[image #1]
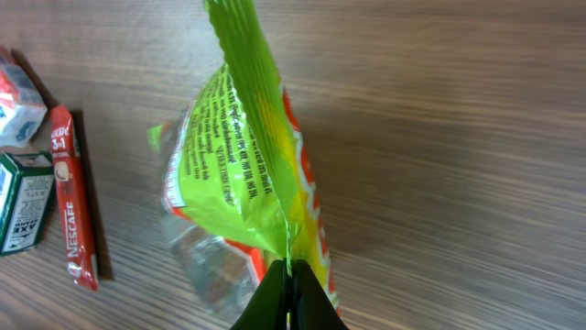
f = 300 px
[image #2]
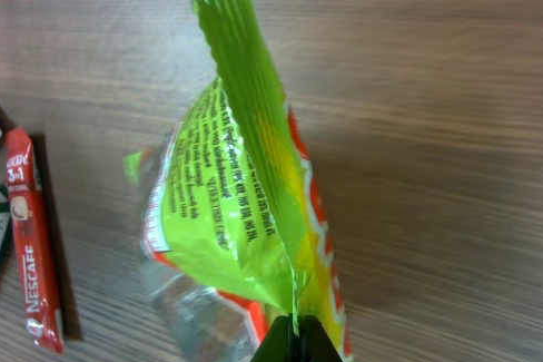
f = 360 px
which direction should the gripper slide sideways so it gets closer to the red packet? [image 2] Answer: left
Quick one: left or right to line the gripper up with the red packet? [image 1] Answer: left
